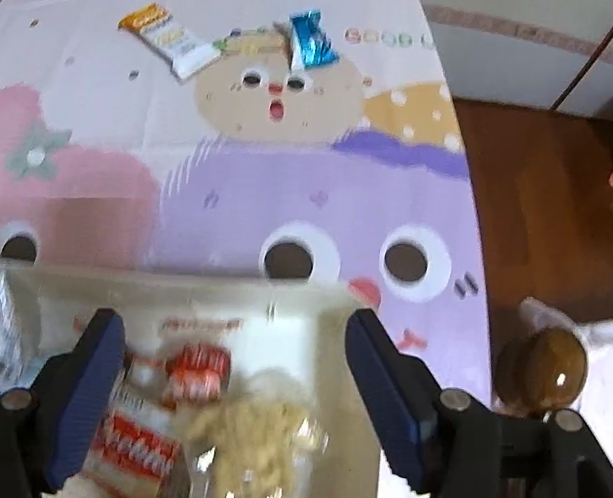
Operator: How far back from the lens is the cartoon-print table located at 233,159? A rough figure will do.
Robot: Roughly 360 mm
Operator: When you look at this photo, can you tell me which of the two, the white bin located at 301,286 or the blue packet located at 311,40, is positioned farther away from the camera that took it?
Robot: The blue packet
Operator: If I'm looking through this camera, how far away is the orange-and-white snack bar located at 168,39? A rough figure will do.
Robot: Roughly 376 mm
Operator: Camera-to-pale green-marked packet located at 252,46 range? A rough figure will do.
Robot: Roughly 404 mm
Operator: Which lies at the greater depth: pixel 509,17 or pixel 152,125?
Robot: Pixel 509,17
